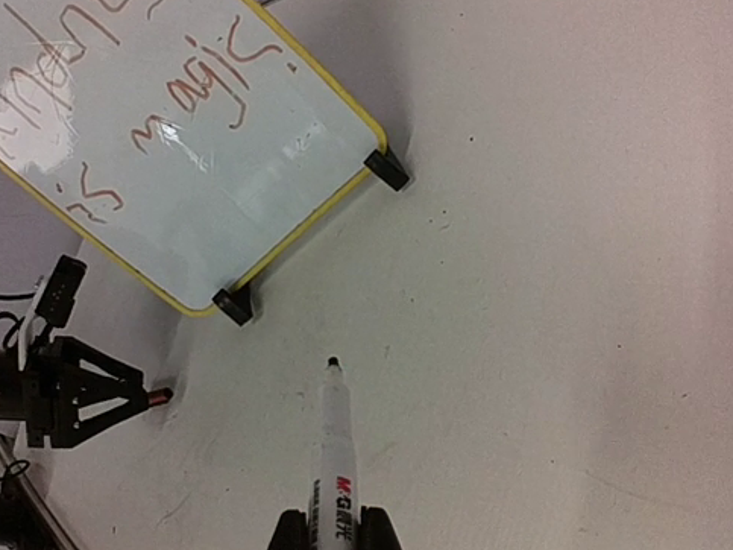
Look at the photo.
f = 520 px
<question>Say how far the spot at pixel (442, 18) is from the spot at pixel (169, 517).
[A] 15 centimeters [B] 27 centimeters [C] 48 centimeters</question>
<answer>C</answer>
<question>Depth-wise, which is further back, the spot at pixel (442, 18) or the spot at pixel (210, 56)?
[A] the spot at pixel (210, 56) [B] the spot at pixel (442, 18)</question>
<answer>B</answer>
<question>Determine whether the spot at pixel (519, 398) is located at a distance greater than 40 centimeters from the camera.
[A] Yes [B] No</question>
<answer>B</answer>
